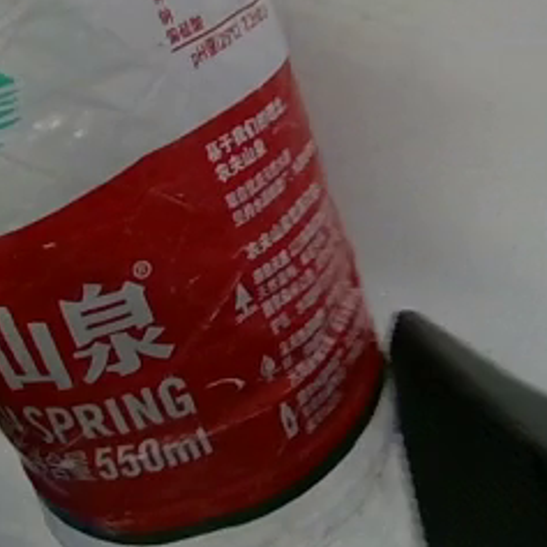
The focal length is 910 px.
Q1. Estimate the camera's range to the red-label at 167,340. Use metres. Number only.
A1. 0.112

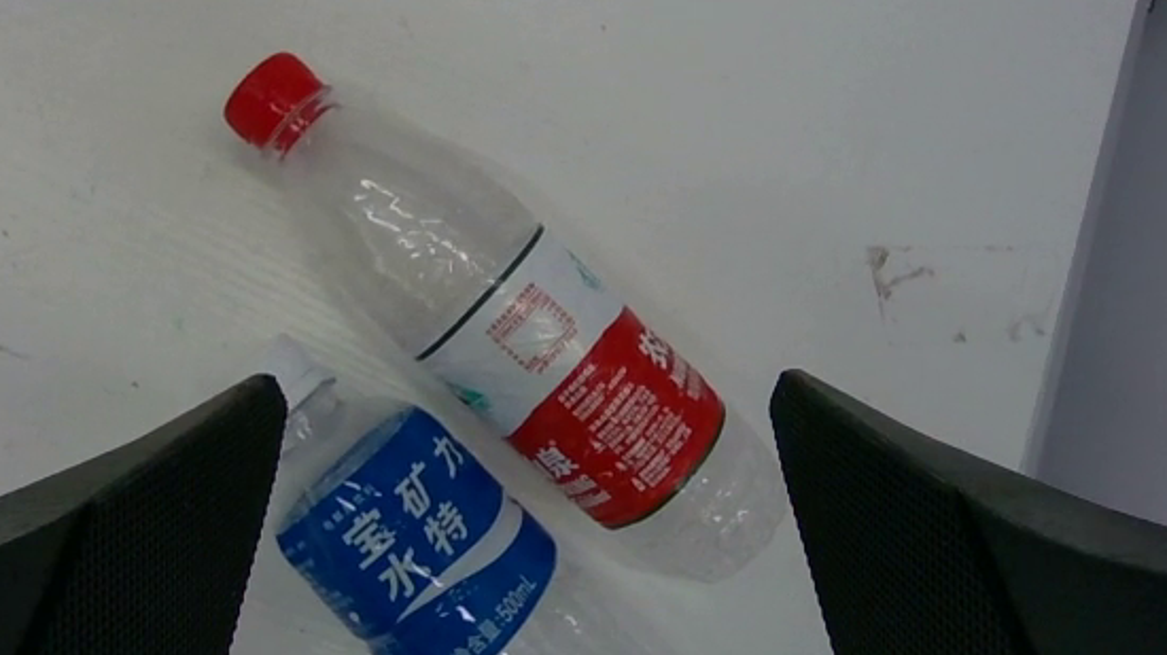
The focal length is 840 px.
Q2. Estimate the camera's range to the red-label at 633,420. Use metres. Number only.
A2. 0.262

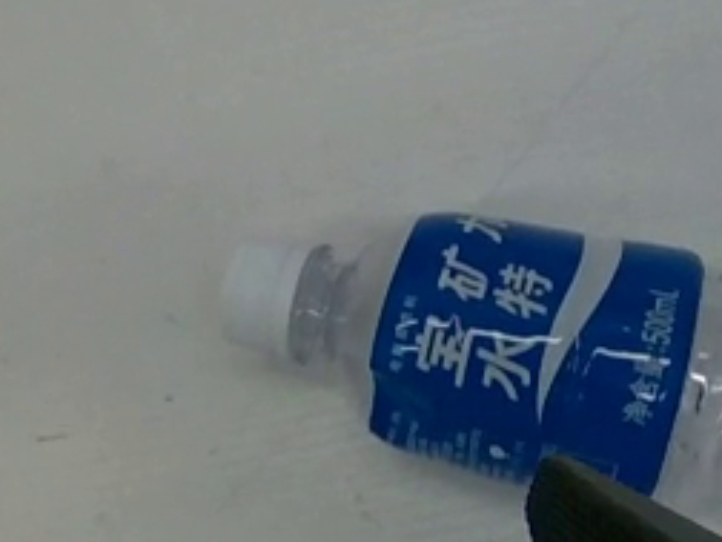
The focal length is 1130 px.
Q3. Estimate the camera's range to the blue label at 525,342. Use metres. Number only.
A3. 0.253

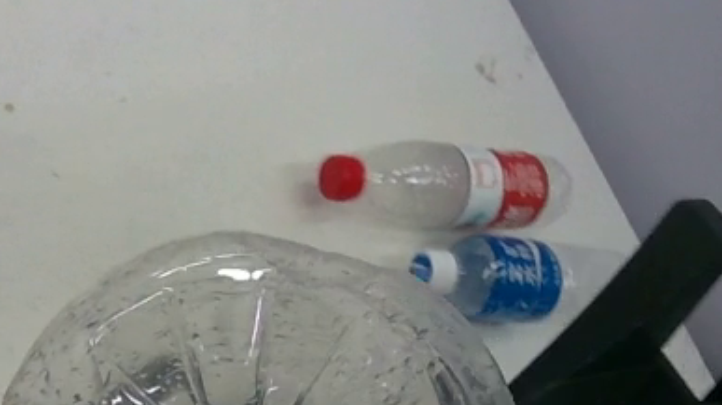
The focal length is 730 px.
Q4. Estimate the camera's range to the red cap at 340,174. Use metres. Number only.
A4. 0.486

